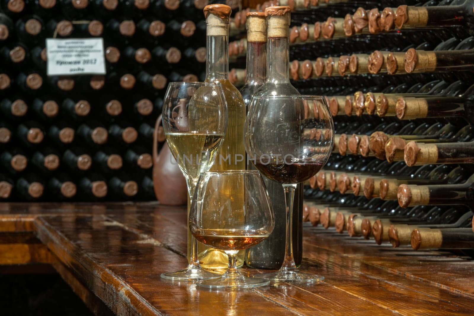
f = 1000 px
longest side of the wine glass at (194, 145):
20.7 centimeters
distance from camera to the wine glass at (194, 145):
104.5 centimeters
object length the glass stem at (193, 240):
9.7 centimeters
